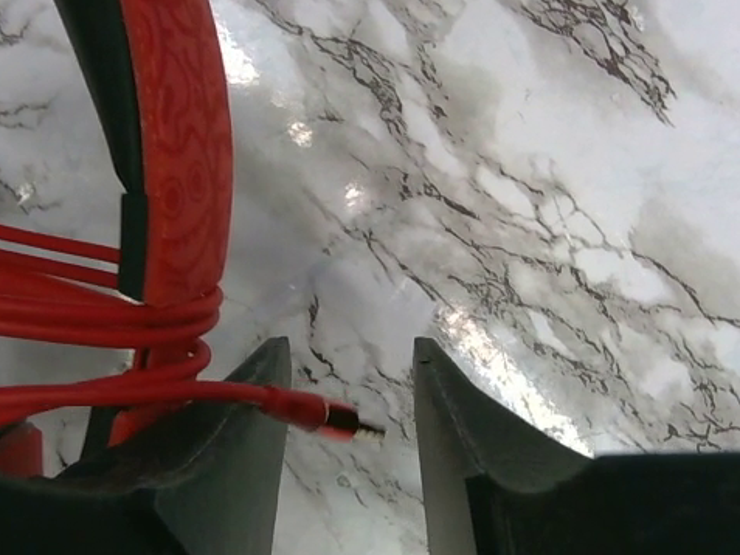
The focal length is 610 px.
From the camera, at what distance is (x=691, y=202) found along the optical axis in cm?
20.6

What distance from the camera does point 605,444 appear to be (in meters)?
0.206

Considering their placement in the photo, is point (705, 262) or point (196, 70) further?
point (705, 262)

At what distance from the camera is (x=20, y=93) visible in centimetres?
19.8

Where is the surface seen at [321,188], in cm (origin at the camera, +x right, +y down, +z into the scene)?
(-1.6, -2.9, 20.1)

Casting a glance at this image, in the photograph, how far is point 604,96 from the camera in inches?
8.04

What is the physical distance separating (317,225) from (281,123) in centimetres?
3.6

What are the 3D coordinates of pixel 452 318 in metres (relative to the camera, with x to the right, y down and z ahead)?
(0.027, 0.014, 0.203)

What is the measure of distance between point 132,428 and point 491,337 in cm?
13.6

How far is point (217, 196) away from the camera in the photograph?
0.095 metres

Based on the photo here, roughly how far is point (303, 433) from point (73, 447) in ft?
0.246

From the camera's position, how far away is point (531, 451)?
83mm

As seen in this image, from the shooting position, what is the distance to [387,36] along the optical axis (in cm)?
20.1

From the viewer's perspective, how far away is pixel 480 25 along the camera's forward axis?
202mm

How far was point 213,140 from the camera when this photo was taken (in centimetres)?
9.1

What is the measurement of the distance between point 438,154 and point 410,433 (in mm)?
93

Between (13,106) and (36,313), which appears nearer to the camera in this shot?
(36,313)

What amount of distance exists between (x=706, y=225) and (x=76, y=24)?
20.0 cm

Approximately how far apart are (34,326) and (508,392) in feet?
0.508

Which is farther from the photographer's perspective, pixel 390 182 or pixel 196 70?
pixel 390 182

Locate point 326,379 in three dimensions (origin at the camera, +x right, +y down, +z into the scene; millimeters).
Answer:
(-14, 34, 202)
